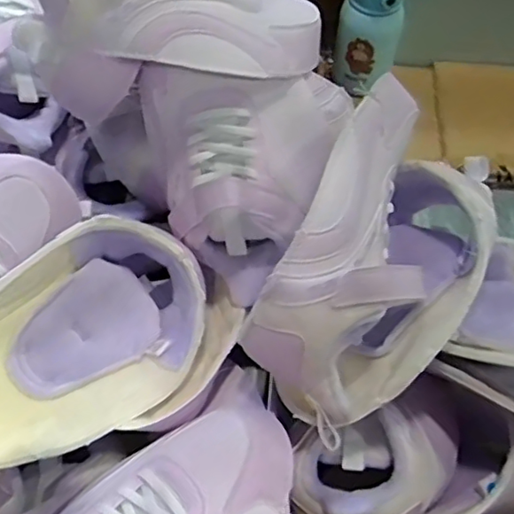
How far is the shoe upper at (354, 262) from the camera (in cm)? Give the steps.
Endpoints: (416, 103), (277, 381)
Actual size ≈ 22.1 cm
Apparent size = √((416 - 277)² + (381 - 103)²) = 311 px
Focal length ≈ 580 px
Depth = focal length × actual size / apparent size = 580 × 22.1 / 311 = 41.2 cm
